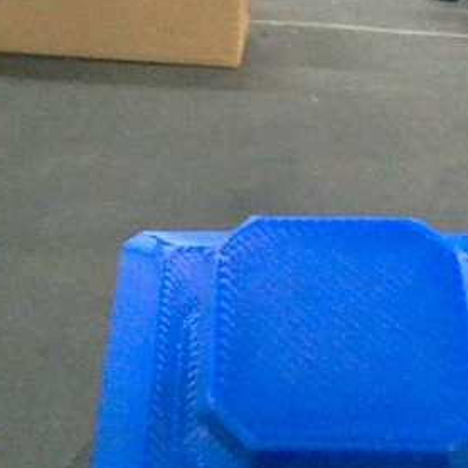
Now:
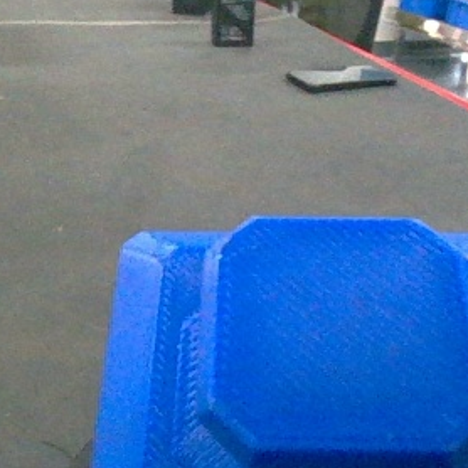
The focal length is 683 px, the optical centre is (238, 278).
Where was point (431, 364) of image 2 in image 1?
on the gripper
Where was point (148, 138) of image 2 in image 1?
[461, 157]
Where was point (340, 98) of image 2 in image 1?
out of view
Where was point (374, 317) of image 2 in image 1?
on the gripper
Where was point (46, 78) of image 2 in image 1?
[355, 84]
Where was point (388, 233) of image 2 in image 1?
on the gripper
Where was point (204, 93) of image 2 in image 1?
out of view
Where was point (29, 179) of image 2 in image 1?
[350, 184]
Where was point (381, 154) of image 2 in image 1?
out of view
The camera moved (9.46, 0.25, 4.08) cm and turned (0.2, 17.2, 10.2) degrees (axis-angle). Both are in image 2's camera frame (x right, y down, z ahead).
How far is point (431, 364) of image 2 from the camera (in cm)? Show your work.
Same point in image 1: it moves with the camera, so can't triangulate
Depth ~ 6.3 cm
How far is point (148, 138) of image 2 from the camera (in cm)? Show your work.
Same point in image 1: (461, 157)
Lens distortion: small
With the camera's turn undone = (461, 157) rotated by (-0.2, -17.2, -10.2) degrees = (226, 147)
Disparity in x = 226 - 148 = 78 px
Pixels from centre = 226 - 238 = -12 px
Depth = (focal length * move right - pixels from centre * move ahead) / disparity = (683 * 9.46 - (-12) * 4.08) / 78 = (6461.18 - (-48.96)) / 78 = 6510.14 / 78 = 83.5 cm
